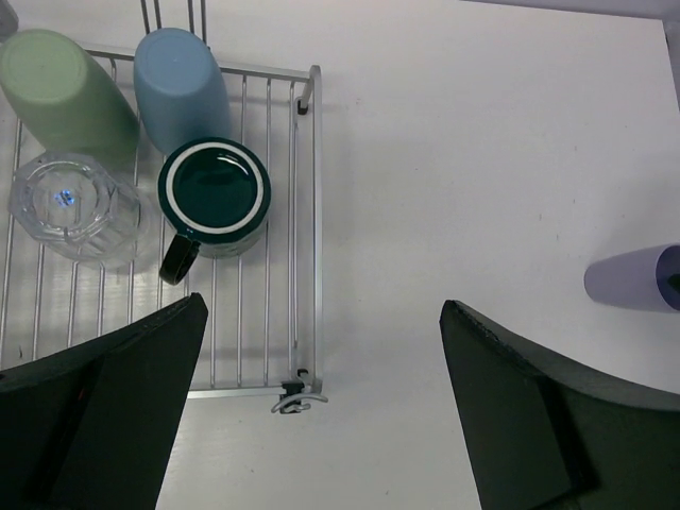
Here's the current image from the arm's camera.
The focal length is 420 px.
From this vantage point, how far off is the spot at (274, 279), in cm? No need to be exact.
44 centimeters or so.
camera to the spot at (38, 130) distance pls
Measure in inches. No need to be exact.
Around 11 inches.
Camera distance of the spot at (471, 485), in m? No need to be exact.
Approximately 0.48 meters.
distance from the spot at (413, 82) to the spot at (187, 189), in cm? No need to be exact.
Somewhere around 34 centimeters.
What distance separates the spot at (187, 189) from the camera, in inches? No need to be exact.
12 inches or so.
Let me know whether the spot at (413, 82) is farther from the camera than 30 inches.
No.
